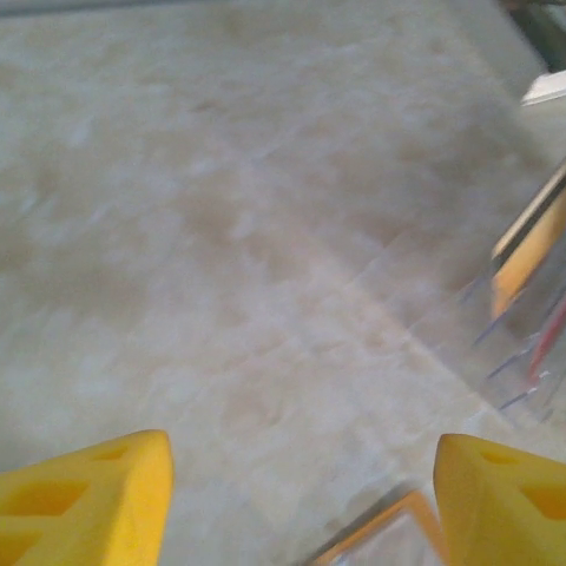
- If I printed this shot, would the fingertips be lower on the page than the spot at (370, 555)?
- No.
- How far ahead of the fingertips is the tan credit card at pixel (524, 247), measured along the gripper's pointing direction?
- 16.2 cm.
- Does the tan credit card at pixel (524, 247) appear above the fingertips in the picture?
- Yes.
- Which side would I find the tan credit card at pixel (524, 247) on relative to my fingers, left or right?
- Right.
